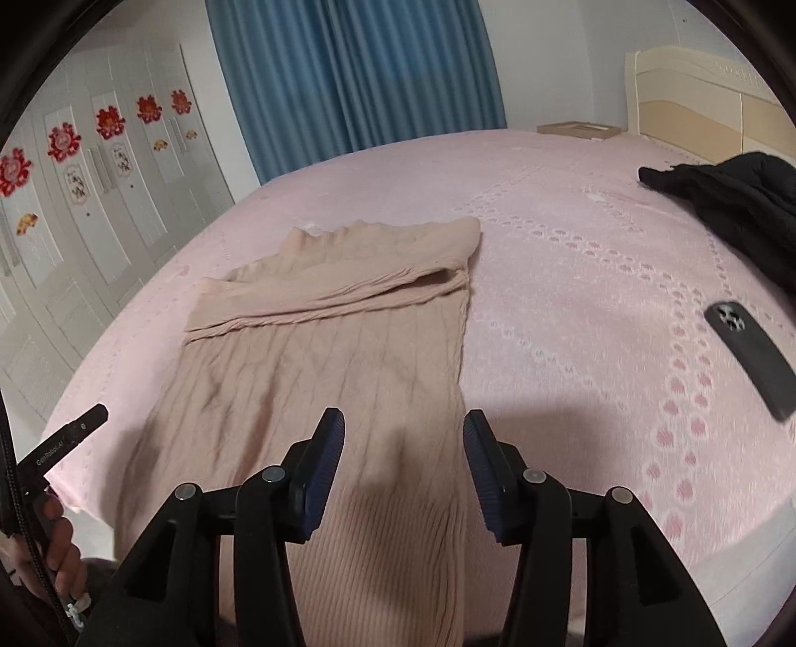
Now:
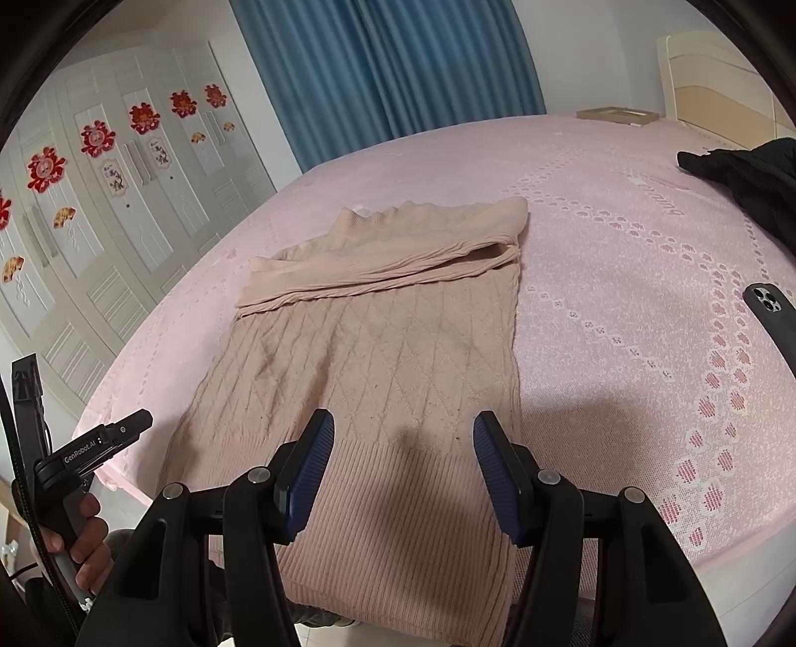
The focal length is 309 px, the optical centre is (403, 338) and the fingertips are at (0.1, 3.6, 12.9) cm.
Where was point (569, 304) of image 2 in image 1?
[520, 332]
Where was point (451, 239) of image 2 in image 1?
[399, 263]
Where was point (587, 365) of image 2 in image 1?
[536, 397]
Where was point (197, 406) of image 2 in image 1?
[148, 437]
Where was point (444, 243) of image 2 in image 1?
[391, 268]
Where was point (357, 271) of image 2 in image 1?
[303, 296]
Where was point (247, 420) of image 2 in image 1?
[194, 456]
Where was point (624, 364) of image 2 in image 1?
[576, 395]
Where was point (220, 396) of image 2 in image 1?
[169, 428]
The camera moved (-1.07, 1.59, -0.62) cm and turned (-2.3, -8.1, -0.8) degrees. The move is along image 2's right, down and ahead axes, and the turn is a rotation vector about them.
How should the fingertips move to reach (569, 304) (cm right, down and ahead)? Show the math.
Same point in image 1: (520, 332)
Lens distortion: too large to triangulate
Estimated depth ≈ 22.9 cm
Right of the camera ≈ 13.8 cm
Down from the camera ≈ -2.8 cm
From the fingertips = (right, down, depth) - fingertips = (13.8, -2.8, 22.9) - (0.1, 3.6, 12.9) = (13.7, -6.4, 10.0) cm
Between the fingers? no
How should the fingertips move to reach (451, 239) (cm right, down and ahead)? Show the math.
Same point in image 1: (399, 263)
Lens distortion: too large to triangulate
Estimated depth ≈ 30.5 cm
Right of the camera ≈ 5.0 cm
Down from the camera ≈ -10.3 cm
From the fingertips = (right, down, depth) - fingertips = (5.0, -10.3, 30.5) - (0.1, 3.6, 12.9) = (4.9, -13.9, 17.6) cm
Between the fingers? no
